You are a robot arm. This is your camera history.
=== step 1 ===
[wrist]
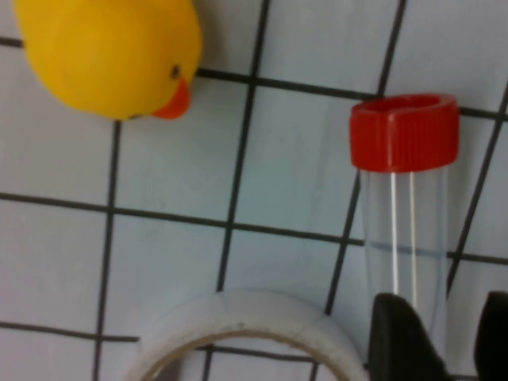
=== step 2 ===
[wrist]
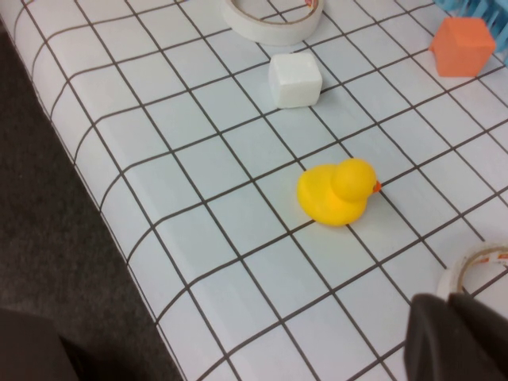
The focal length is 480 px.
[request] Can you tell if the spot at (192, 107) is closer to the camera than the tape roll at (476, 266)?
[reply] No
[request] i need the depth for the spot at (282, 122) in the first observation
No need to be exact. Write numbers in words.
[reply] Seven inches
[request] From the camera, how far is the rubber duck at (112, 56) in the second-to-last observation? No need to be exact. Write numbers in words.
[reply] Five inches
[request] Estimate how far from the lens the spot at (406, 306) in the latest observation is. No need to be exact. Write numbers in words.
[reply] Thirteen inches
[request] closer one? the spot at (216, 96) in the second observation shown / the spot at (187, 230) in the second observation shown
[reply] The spot at (187, 230) in the second observation shown
